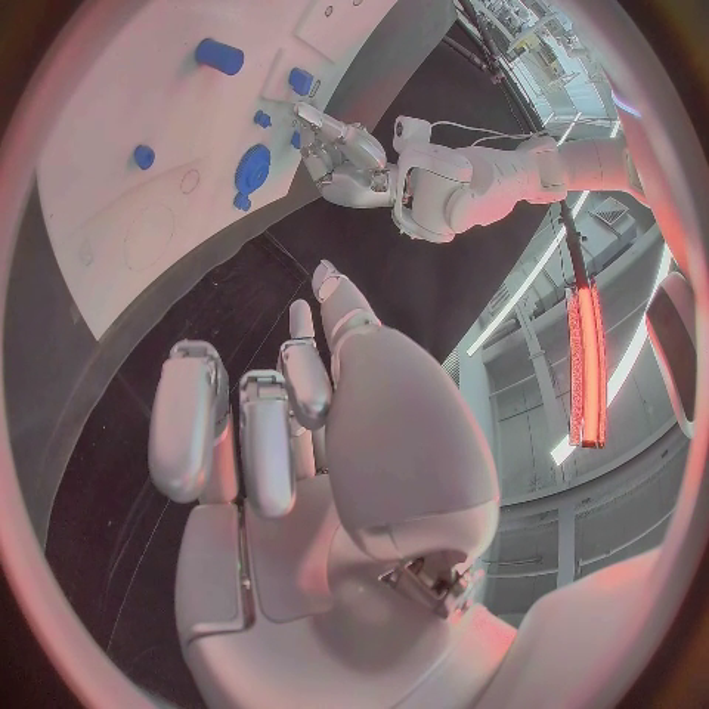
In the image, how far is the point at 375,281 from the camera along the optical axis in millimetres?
1093

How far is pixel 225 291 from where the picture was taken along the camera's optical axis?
752 millimetres

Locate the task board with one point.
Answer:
(135, 177)

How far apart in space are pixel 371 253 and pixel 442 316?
55.9 centimetres

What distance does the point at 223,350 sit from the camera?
0.710 m

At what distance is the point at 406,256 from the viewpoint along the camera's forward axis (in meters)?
1.016

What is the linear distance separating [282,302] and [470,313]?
1150 mm

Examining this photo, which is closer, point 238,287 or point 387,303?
point 238,287

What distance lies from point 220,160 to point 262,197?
0.148 meters

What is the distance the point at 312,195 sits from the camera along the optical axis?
0.518 meters

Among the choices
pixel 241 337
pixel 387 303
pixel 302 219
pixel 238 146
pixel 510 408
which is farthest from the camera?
pixel 510 408

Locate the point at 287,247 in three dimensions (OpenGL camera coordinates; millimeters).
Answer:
(-325, 463, -993)

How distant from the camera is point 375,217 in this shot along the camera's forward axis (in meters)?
0.922

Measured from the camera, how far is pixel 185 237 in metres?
0.185

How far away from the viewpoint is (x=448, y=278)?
106.1cm

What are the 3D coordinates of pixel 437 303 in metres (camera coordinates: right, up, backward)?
(0.557, 0.250, -1.139)

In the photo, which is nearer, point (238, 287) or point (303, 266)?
point (238, 287)

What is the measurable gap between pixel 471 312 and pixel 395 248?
63.3 cm
